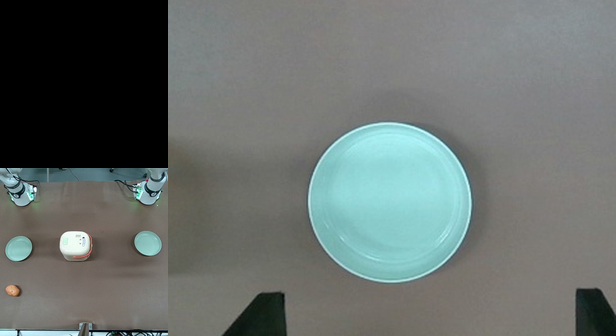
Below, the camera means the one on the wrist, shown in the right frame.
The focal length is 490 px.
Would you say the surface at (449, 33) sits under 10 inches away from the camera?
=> No.
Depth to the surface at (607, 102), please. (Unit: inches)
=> 23 inches.
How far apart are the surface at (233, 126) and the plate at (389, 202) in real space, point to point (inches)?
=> 9 inches.
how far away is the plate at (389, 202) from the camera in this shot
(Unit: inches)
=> 25 inches.
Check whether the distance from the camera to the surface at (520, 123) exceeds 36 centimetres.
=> Yes.
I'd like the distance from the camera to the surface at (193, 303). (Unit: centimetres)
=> 70 centimetres.
